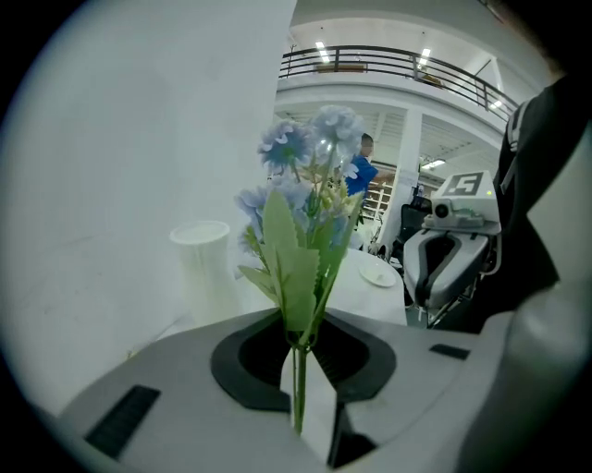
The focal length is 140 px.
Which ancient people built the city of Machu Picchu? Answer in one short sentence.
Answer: The Inca built Machu Picchu.
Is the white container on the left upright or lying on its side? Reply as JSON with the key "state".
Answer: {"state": "upright"}
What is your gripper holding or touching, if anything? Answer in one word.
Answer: Flowers
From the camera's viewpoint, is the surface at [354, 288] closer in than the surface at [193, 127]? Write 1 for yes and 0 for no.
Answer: 0
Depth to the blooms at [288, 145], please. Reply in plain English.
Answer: It's roughly 9.8 cm from the lens.
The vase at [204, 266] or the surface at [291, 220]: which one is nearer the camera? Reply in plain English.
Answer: The nearer one is the surface at [291, 220].
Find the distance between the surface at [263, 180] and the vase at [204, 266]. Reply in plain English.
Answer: I get 36.6 cm.
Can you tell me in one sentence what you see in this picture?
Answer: A wide-angle view shows a bunch of artificial-looking flowers in front of a gripper, with a white container, a round white table, another gripper-like device, a person in blue and a railed upper level behind.
